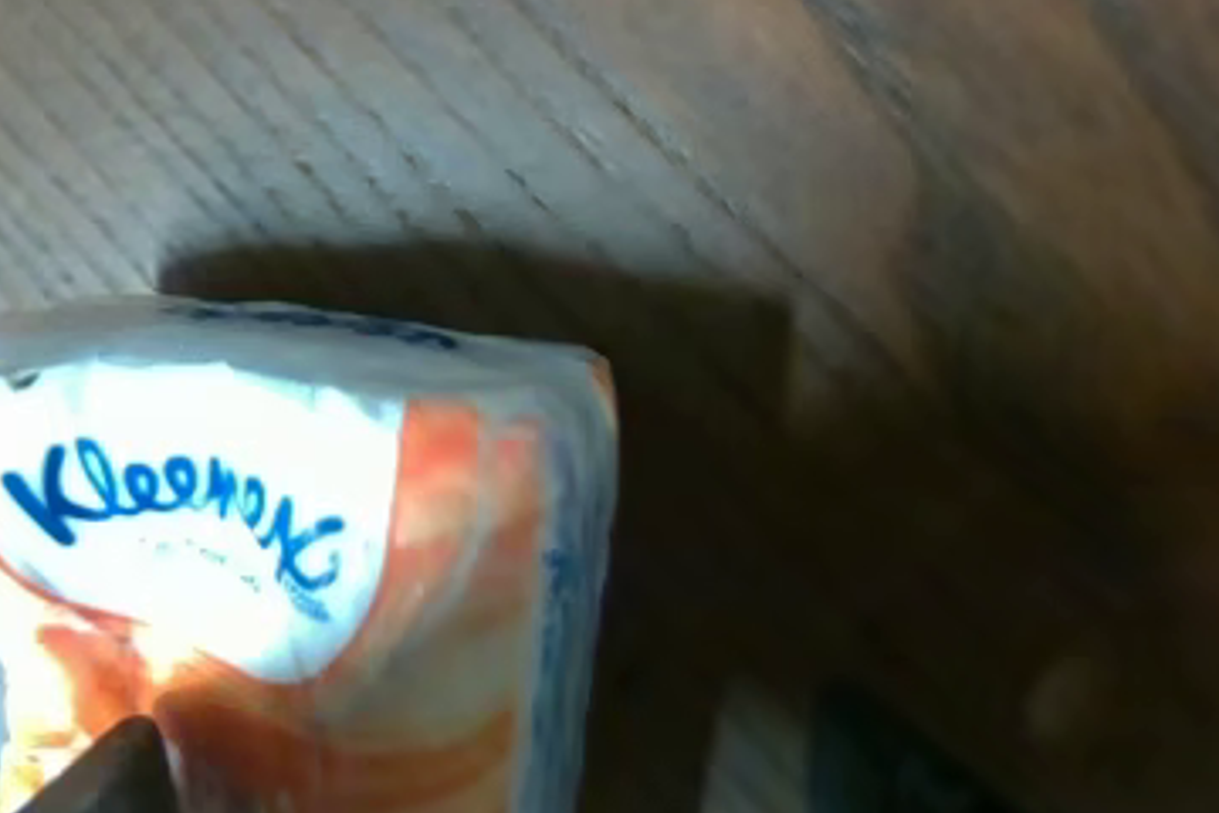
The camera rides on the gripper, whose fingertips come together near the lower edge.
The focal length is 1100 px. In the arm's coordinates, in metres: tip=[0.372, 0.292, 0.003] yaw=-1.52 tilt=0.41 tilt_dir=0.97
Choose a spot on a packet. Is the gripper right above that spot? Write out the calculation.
Packet: at (262, 499)
Going straight down, the gripper lands at: (465, 798)
Offset right in the picture ≈ -0.007 m
Offset up in the picture ≈ 0.030 m
Picture right, in the arm's axes = (cos(yaw), sin(yaw)) = (cos(-1.52), sin(-1.52)) = (0.051, -0.999)
Picture up, in the arm's axes = (-sin(yaw), cos(yaw)) = (0.999, 0.051)
Move = offset right × picture right + offset up × picture up = -0.007 × (0.051, -0.999) + 0.030 × (0.999, 0.051) = (0.030, 0.009) m
New position = tip + move = (0.372, 0.292) + (0.030, 0.009) = (0.402, 0.301) m
Distance to move = √(0.030² + 0.009²) = 0.031 m
Lined up (within 0.02 m)? 0.031 ≥ 0.02, so no
